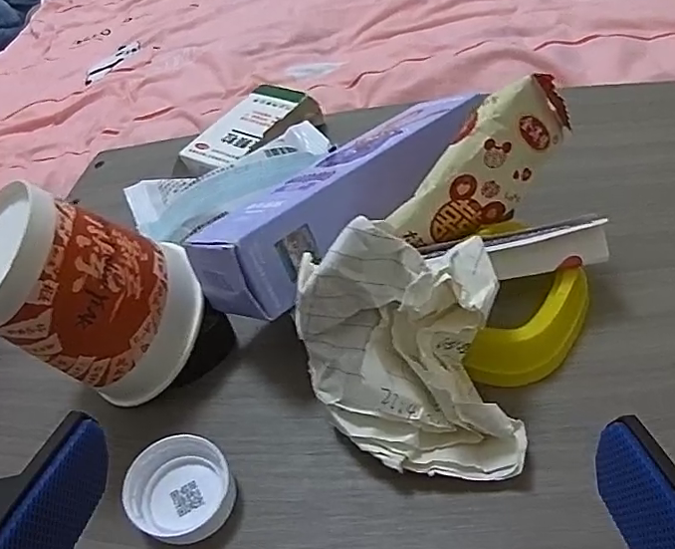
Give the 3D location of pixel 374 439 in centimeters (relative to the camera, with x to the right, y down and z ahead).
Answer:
(1.2, 5.2, 18.9)

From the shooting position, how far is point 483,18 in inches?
26.09

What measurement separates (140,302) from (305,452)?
0.079 meters

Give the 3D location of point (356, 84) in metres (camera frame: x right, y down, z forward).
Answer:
(0.019, -0.194, 0.603)

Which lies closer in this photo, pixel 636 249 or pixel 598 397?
pixel 598 397

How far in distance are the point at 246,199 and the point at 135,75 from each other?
0.627 meters

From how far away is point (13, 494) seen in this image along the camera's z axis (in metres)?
0.081

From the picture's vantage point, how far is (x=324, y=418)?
0.217 metres

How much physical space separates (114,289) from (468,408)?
125 millimetres

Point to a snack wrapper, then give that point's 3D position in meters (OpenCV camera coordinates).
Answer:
(488, 169), at (0.054, -0.037, 0.211)

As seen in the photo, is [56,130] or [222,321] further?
[56,130]

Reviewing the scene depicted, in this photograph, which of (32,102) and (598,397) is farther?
(32,102)

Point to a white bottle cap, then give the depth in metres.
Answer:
(179, 490), 0.206 metres

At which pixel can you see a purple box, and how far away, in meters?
(314,204), 0.223 meters

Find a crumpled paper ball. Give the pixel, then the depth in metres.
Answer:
(408, 369), 0.192 metres

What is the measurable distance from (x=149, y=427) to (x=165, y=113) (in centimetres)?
48.6

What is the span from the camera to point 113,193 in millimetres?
372

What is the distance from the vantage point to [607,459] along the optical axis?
10.5 cm

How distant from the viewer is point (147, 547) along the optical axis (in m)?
0.192

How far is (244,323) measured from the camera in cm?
26.2

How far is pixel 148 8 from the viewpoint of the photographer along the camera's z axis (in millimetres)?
1045
